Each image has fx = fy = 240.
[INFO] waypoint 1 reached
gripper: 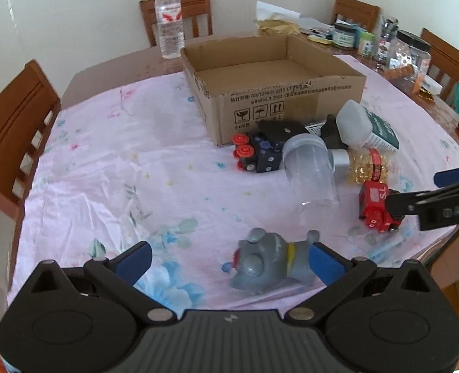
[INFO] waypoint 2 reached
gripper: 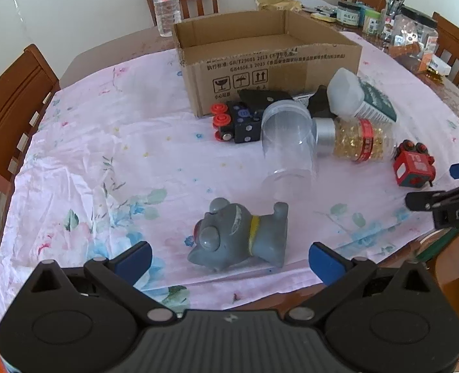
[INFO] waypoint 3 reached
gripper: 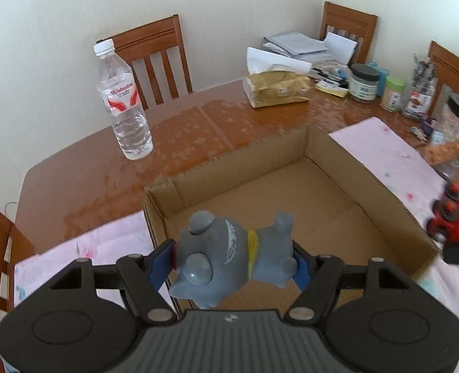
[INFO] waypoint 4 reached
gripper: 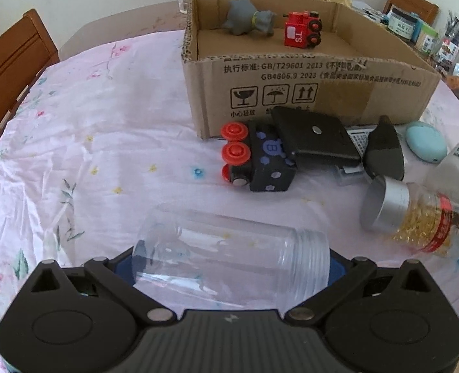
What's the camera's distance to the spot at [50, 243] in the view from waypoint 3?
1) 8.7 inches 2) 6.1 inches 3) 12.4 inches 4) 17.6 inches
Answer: 3)
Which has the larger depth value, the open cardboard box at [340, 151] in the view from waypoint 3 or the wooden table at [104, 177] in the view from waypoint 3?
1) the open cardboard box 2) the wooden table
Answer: 2)
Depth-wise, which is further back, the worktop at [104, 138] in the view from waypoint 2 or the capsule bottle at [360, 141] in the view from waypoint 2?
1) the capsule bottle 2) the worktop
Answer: 2)
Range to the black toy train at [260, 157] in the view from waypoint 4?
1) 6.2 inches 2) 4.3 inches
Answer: 1)
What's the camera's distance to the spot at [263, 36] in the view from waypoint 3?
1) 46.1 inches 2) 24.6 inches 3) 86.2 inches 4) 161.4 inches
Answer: 1)
